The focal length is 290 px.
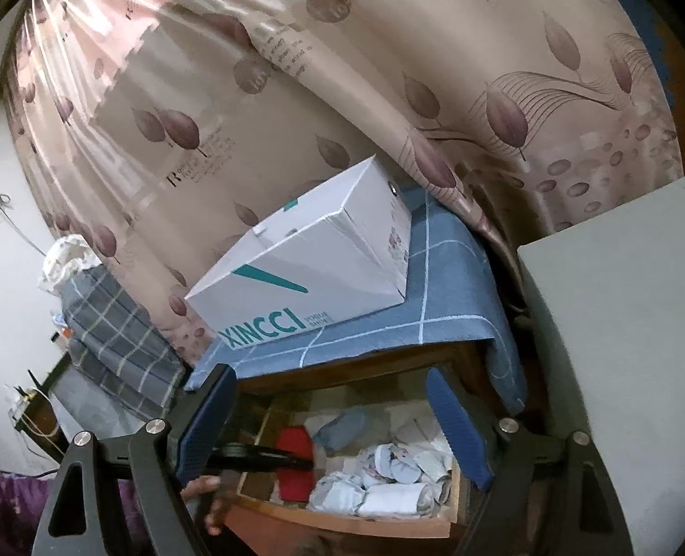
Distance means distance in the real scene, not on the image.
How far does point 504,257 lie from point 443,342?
28.3cm

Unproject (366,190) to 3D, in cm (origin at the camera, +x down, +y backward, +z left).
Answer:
(-9.6, -30.4, -2.7)

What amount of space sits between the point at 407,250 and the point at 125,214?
2.599 ft

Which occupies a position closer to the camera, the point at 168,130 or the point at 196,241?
the point at 168,130

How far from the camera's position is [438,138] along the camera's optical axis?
439mm

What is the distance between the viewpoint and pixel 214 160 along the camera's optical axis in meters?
0.583

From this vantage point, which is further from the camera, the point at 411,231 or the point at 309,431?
the point at 309,431

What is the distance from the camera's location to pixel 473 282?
0.820 feet

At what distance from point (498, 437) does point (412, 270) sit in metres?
0.252

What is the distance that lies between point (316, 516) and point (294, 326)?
229 millimetres

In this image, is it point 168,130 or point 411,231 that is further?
point 168,130

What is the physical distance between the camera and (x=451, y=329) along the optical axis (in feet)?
0.704

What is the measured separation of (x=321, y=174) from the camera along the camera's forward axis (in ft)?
1.898

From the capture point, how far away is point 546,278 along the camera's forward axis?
0.738 feet

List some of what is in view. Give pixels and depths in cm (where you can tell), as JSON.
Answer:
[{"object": "leaf-print curtain", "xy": [287, 93], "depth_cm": 44.6}, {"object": "grey-white cabinet", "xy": [620, 347]}, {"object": "blue checked cloth", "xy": [444, 319], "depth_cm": 22.5}, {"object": "white XINCCI box", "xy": [305, 282], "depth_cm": 29.0}, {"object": "blue-grey roll", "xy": [345, 427], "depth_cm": 40.7}, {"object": "drawer", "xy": [342, 522], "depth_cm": 20.5}]

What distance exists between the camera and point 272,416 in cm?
49.2

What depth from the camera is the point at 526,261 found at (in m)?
0.260

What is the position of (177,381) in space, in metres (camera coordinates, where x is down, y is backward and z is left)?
(0.401, -0.924, 0.645)
